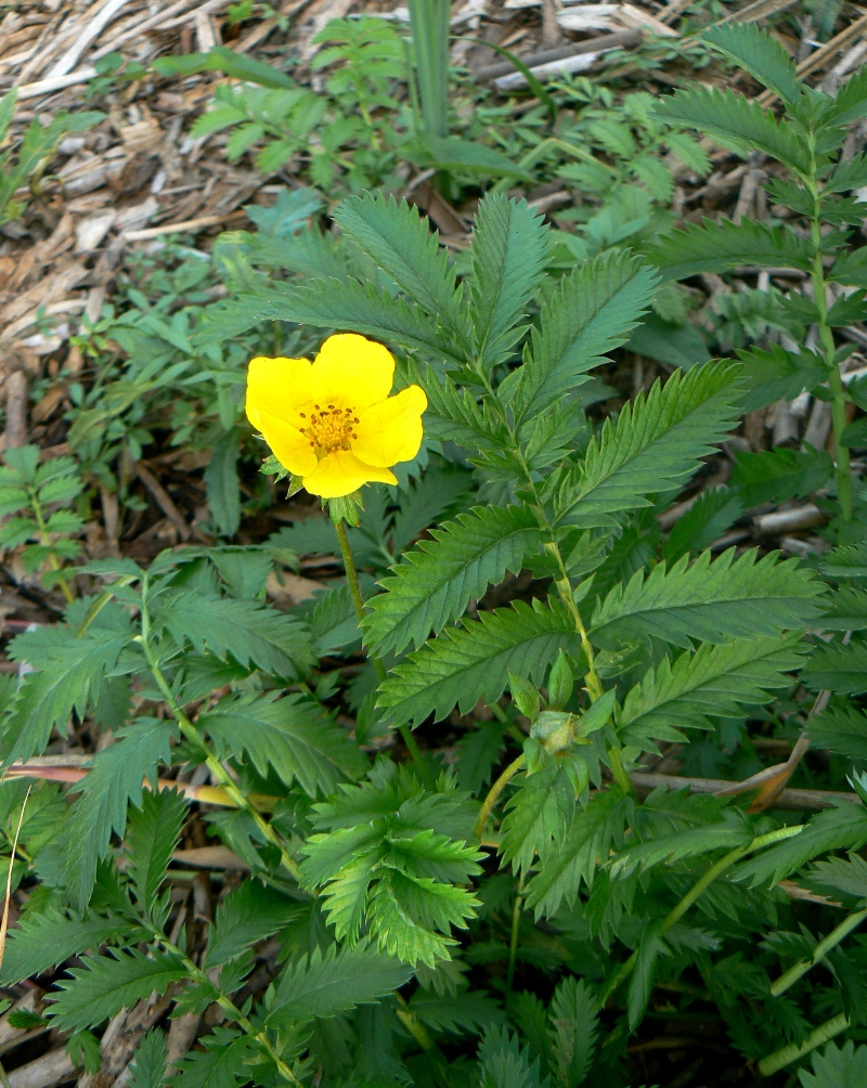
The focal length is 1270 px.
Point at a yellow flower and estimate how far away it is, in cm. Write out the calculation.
Position in the image: (336, 414)
Opposite edges: (247, 387), (418, 440)
Apparent size = √((418 - 247)² + (440 - 387)²) = 179 px
True size ≈ 2.2 cm
Distance = focal length · true size / apparent size = 1270 · 2.2 / 179 = 15.6 cm
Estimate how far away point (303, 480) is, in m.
0.150
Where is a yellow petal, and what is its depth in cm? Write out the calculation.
Position in the image: (343, 476)
Opposite edges: (303, 479), (391, 473)
Apparent size = √((391 - 303)² + (479 - 473)²) = 88 px
True size ≈ 1.1 cm
Distance = focal length · true size / apparent size = 1270 · 1.1 / 88 = 15.9 cm
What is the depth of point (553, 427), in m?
0.142
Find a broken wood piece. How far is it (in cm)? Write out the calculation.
Position in the image: (720, 784)
Opposite edges: (631, 779), (859, 803)
Apparent size = √((859 - 631)² + (803 - 779)²) = 229 px
True size ≈ 3.1 cm
Distance = focal length · true size / apparent size = 1270 · 3.1 / 229 = 17.2 cm
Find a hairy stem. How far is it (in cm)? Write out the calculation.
Position in the image: (829, 355)
Opposite edges: (813, 157), (849, 519)
Apparent size = √((849 - 813)² + (519 - 157)²) = 364 px
True size ≈ 5.2 cm
Distance = focal length · true size / apparent size = 1270 · 5.2 / 364 = 18.1 cm
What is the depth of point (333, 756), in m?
0.163
